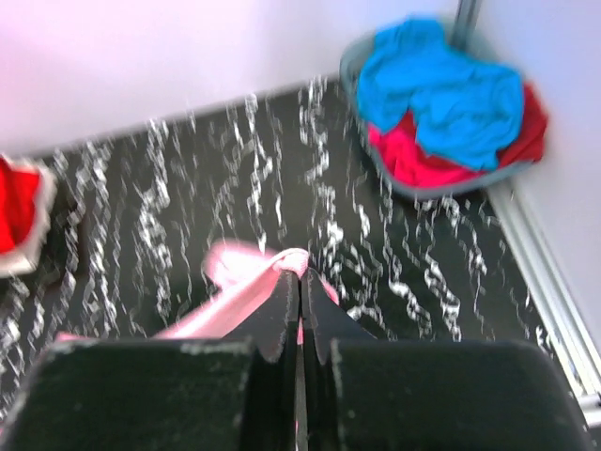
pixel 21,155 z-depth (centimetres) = 83.4
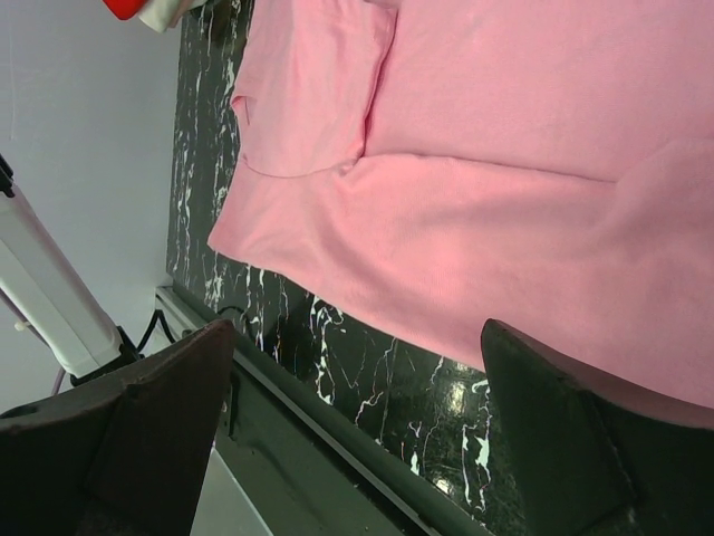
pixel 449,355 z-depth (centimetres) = 23.4
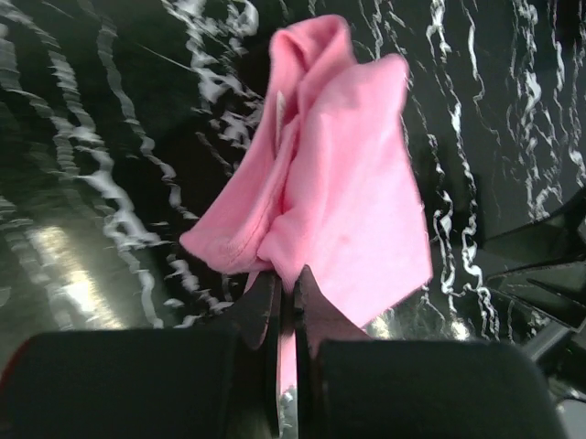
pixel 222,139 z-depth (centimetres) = 26.0
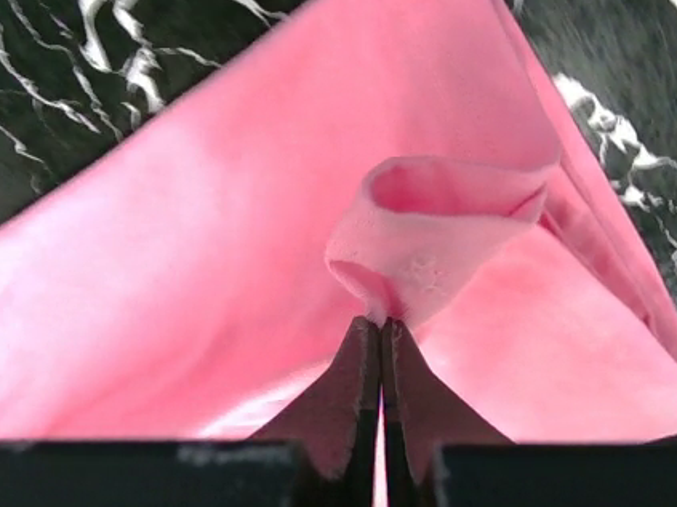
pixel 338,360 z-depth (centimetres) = 11.4
